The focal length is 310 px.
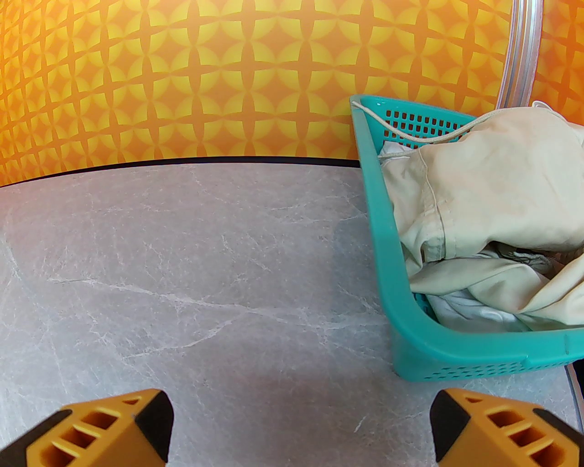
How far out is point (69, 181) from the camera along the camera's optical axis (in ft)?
1.285

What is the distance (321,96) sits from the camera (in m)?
0.370

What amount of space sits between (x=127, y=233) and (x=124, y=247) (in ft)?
0.077

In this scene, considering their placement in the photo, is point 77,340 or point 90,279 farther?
point 90,279

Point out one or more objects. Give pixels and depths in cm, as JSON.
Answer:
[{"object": "white shirt", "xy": [469, 313], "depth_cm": 19.1}]

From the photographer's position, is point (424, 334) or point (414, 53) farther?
point (414, 53)

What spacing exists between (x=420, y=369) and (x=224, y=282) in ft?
0.551

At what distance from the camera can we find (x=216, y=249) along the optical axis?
28.1 centimetres

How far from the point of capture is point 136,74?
0.336 meters

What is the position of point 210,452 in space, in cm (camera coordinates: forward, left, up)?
(14.8, 5.0, -12.4)

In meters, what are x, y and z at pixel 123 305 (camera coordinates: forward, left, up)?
(0.226, 0.143, -0.048)

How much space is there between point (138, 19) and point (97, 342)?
0.399m

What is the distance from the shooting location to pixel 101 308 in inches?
8.70

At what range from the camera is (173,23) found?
0.953ft

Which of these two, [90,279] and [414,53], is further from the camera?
[414,53]

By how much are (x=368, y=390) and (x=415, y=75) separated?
0.382m

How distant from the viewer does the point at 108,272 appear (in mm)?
252

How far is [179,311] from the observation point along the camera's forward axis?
227 millimetres
